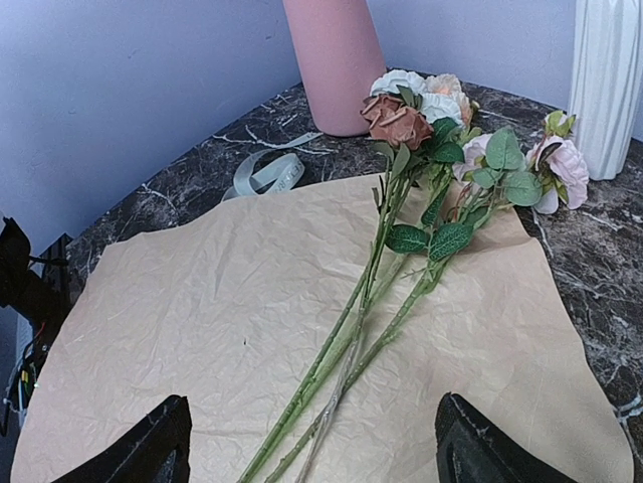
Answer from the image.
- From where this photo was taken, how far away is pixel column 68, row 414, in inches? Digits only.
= 10.6
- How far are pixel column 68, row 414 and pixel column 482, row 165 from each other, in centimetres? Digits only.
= 49.0
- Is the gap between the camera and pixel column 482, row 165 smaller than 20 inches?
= Yes.
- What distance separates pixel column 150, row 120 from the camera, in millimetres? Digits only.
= 576
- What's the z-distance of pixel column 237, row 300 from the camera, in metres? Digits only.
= 0.322
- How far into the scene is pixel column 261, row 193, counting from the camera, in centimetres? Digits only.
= 43.8
